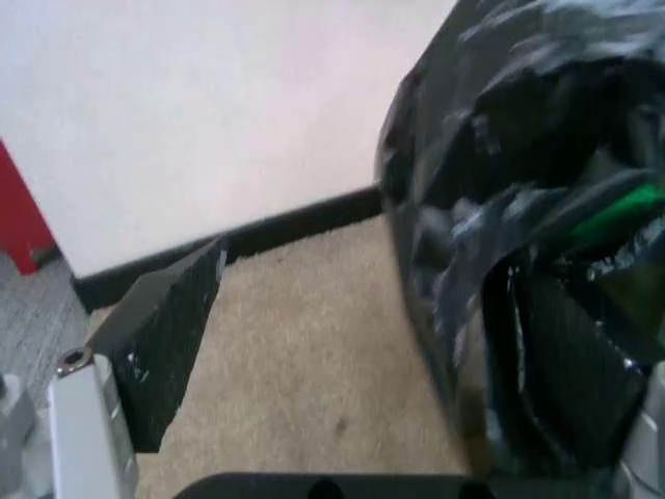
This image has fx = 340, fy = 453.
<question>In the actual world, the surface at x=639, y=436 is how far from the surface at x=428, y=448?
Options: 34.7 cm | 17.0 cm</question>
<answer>34.7 cm</answer>
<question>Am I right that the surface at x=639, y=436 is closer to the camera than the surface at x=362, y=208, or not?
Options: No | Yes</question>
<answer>Yes</answer>
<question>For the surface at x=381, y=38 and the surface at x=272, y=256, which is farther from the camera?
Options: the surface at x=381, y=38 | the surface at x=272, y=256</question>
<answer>the surface at x=272, y=256</answer>
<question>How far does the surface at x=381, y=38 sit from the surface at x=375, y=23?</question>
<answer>2.1 cm</answer>
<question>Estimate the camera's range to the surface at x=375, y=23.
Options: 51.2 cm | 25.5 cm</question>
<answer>51.2 cm</answer>
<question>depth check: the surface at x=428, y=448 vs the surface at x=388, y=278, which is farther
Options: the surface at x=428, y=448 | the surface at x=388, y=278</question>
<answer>the surface at x=388, y=278</answer>
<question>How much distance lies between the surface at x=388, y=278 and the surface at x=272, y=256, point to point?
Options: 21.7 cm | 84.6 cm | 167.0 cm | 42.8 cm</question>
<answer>21.7 cm</answer>
